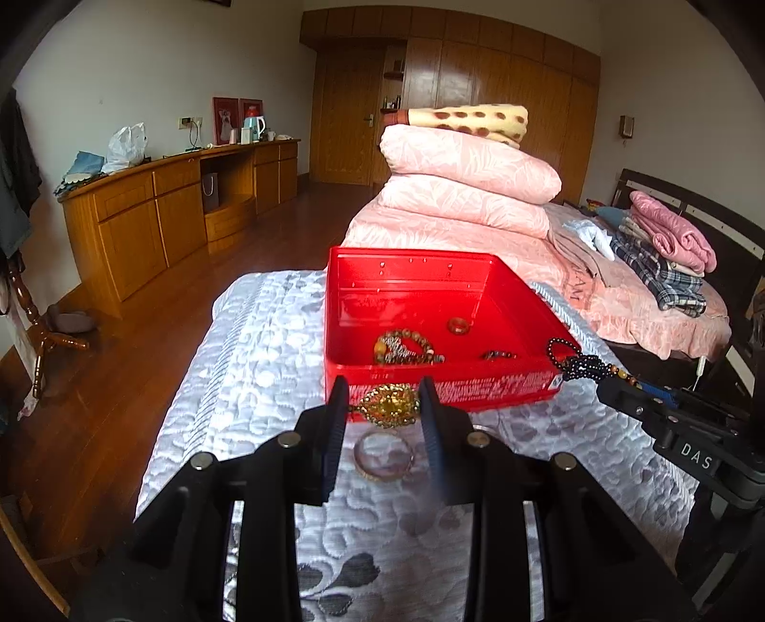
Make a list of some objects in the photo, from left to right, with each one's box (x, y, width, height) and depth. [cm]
wooden cabinet: [153, 158, 47, 38], 114.2 cm
wooden cabinet: [156, 183, 51, 83], 133.0 cm
wooden cabinet: [254, 161, 26, 53], 213.5 cm
wooden cabinet: [279, 158, 18, 45], 246.2 cm
red plastic box: [325, 247, 250, 164], 37.7 cm
folded pink quilt: [378, 174, 171, 65], 95.0 cm
folded pink quilt: [380, 125, 181, 80], 85.4 cm
reddish brown ring: [448, 317, 22, 18], 36.9 cm
wooden cabinet: [558, 78, 40, 126], 262.3 cm

